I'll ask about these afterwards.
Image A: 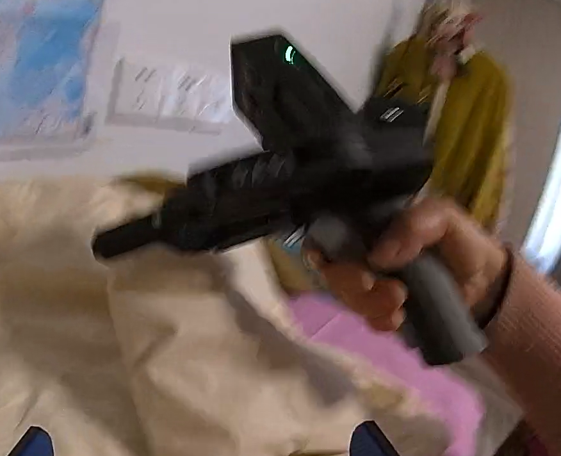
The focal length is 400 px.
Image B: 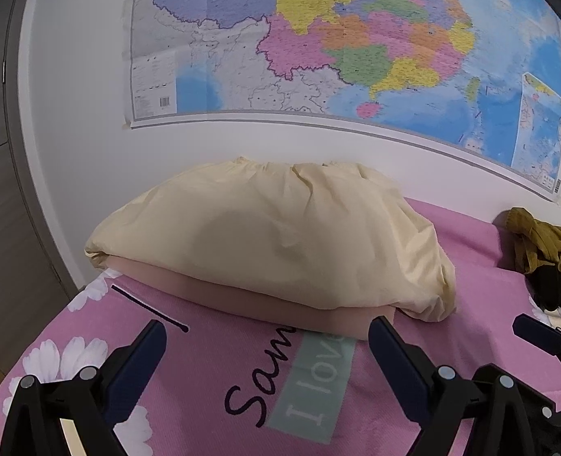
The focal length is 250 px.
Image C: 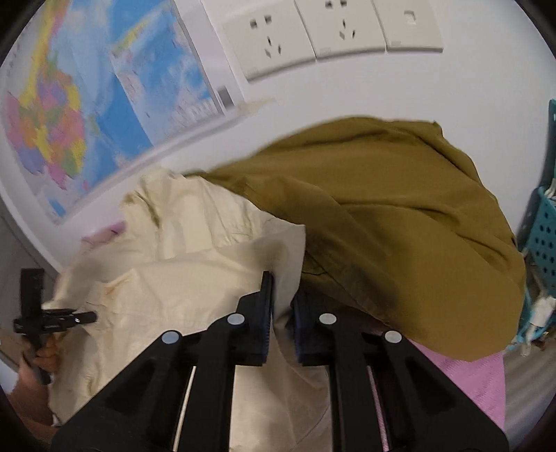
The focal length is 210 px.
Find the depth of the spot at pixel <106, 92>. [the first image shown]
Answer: 43.5 cm
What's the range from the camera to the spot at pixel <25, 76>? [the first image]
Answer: 33.2 cm
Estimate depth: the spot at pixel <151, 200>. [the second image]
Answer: 28.9 cm
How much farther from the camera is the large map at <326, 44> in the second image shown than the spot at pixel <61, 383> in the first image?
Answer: 6.2 cm
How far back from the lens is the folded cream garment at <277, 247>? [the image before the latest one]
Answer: 22.0 cm
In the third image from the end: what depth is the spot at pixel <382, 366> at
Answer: 42.3 cm
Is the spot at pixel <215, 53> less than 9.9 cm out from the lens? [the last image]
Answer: no
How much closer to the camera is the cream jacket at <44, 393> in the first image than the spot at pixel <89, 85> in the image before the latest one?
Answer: 19.4 cm
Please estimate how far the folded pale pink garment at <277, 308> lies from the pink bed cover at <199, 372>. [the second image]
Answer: 8.5 cm
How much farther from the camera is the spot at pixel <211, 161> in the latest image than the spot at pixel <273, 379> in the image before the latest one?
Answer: 12.9 cm
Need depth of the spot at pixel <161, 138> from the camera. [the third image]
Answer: 26.7 cm
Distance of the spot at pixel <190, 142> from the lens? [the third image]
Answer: 27.2 cm
